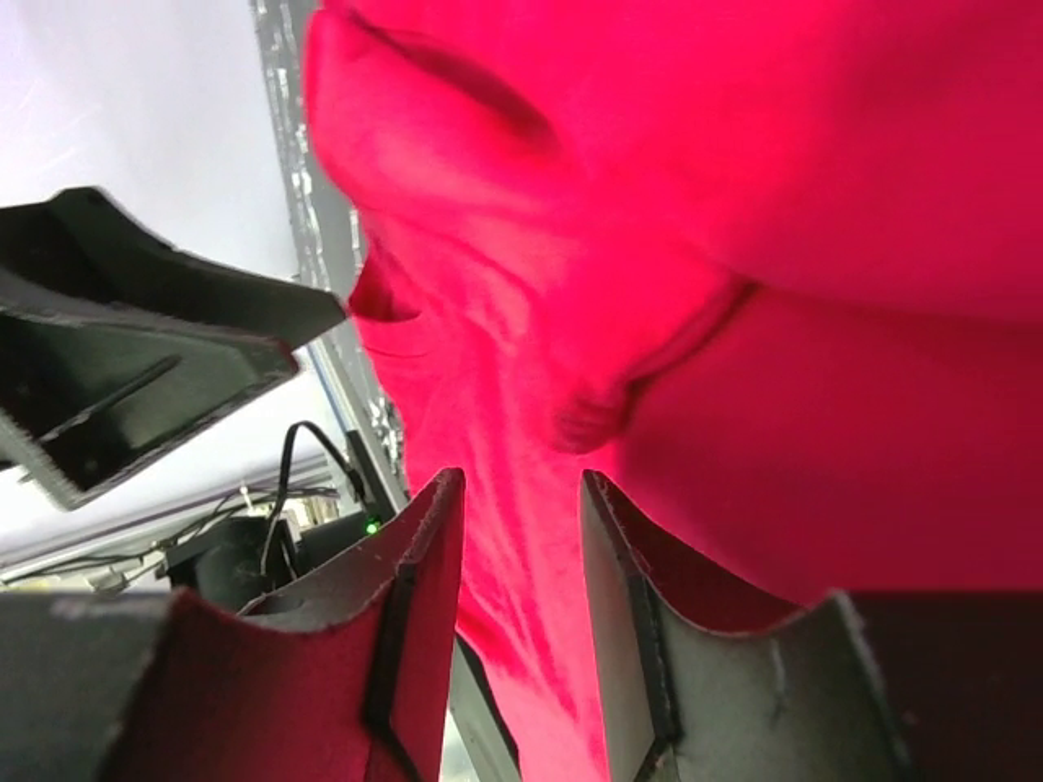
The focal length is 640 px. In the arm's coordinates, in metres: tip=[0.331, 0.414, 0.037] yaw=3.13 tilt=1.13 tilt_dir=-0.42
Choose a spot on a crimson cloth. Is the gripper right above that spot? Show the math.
Crimson cloth: pixel (621, 162)
Going straight down, the gripper lands at: (585, 460)
Offset right in the picture ≈ 0.021 m
Offset up in the picture ≈ 0.073 m
Picture right, in the arm's axes = (cos(yaw), sin(yaw)) = (cos(3.13), sin(3.13)) = (-1.000, 0.012)
Picture up, in the arm's axes = (-sin(yaw), cos(yaw)) = (-0.012, -1.000)
Move = offset right · picture right + offset up · picture up = 0.021 · (-1.000, 0.012) + 0.073 · (-0.012, -1.000) = (-0.022, -0.073) m
Goal = tip + move = (0.331, 0.414) + (-0.022, -0.073) = (0.309, 0.341) m
Length of the move = √((-0.022)² + (-0.073)²) = 0.076 m
Lined up (within 0.02 m)? 0.076 ≥ 0.02, so no
